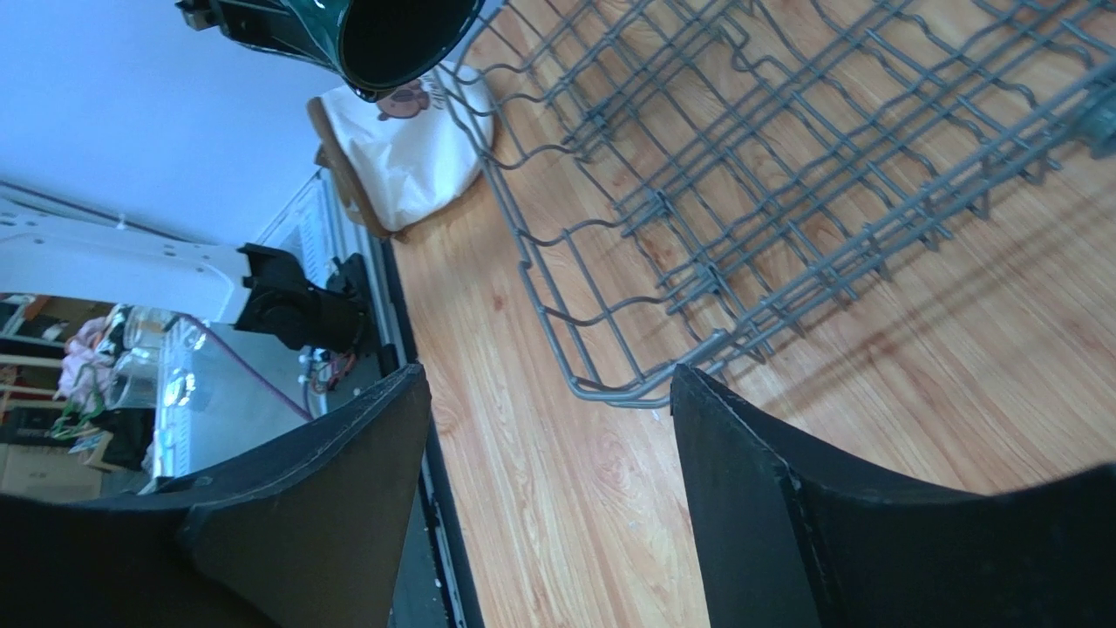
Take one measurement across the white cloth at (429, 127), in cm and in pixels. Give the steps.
True size ≈ 15.9 cm
Edges: (353, 166), (491, 97)
Apparent size = √((491 − 353)² + (166 − 97)²) = 154 px
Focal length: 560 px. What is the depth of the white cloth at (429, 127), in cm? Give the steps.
Depth = focal length × true size / apparent size = 560 × 15.9 / 154 = 57.8 cm
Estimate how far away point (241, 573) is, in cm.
6.2
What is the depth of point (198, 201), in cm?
82.8
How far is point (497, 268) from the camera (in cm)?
55.5
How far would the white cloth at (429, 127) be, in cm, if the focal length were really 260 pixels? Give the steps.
Depth = focal length × true size / apparent size = 260 × 15.9 / 154 = 26.8 cm
